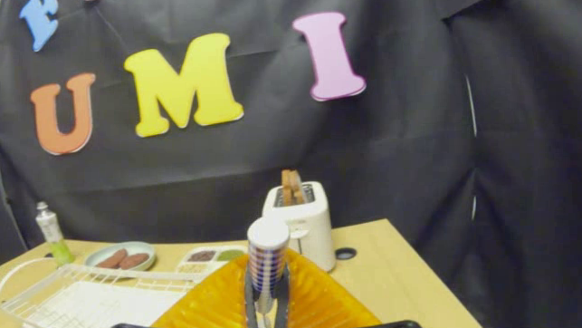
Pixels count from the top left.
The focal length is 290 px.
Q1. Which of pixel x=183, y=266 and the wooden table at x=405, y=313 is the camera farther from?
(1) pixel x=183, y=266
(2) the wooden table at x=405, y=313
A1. (1) pixel x=183, y=266

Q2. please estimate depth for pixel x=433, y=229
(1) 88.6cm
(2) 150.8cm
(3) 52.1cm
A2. (1) 88.6cm

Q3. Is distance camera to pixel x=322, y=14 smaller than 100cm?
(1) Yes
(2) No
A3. (1) Yes

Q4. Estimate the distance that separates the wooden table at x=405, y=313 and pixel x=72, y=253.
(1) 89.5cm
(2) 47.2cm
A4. (1) 89.5cm

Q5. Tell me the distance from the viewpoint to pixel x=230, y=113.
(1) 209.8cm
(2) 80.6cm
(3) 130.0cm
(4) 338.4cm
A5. (2) 80.6cm

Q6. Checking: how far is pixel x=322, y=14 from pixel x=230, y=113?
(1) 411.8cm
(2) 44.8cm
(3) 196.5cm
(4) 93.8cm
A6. (2) 44.8cm

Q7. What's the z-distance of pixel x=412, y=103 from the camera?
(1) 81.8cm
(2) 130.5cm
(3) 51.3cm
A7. (1) 81.8cm

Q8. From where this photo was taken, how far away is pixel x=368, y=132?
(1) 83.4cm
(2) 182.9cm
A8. (1) 83.4cm

